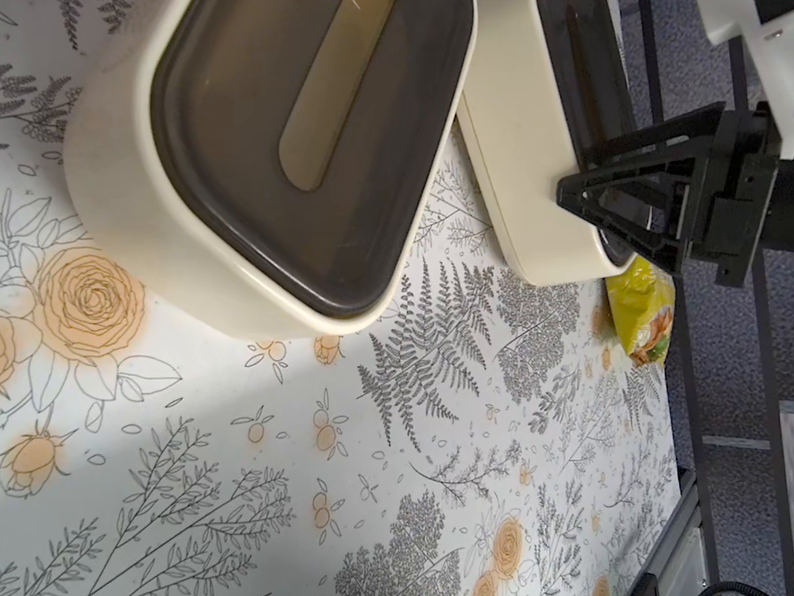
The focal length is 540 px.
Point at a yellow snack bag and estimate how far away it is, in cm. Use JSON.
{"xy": [638, 291], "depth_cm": 50.9}
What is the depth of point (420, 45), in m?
0.235
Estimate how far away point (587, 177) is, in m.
0.316
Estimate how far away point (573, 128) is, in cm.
33.0
